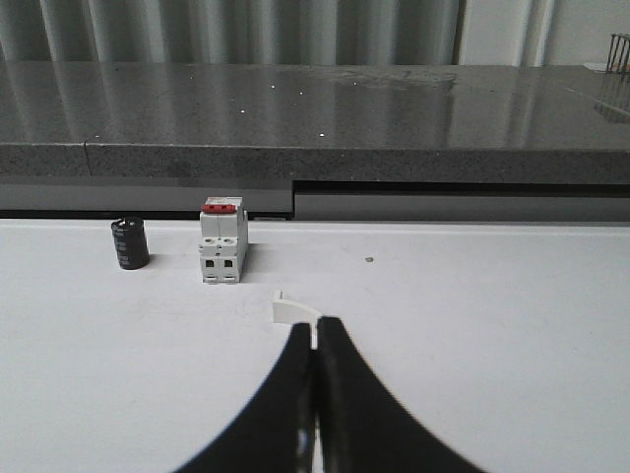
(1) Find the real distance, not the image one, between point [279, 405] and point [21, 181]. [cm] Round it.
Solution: 62
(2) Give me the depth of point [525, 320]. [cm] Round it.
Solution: 42
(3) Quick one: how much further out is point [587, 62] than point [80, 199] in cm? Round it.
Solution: 45
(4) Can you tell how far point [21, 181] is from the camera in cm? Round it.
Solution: 58
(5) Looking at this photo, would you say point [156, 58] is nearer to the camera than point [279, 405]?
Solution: no
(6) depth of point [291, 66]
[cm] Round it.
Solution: 101
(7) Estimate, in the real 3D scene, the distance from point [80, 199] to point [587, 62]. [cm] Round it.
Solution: 102
